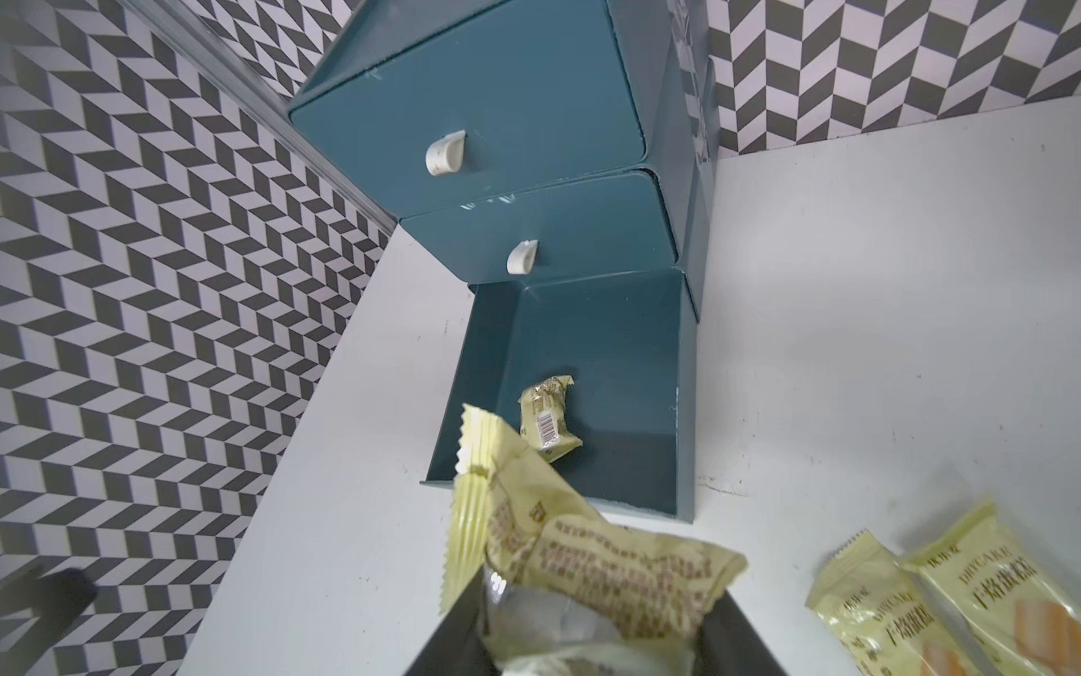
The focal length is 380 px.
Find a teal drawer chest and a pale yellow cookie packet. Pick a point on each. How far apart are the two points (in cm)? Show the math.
Teal drawer chest: pixel (516, 120), depth ≈ 17.3 cm
Pale yellow cookie packet: pixel (542, 402), depth ≈ 30.6 cm
Offset in the image plane ≈ 13.8 cm
Depth offset = 30.6 - 17.3 = 13.3 cm
Distance = sqrt(offset in the image plane^2 + depth offset^2) = sqrt(13.8^2 + 13.3^2) = 19.2 cm
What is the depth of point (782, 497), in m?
0.24
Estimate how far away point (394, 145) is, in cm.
19.7
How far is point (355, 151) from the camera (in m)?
0.21
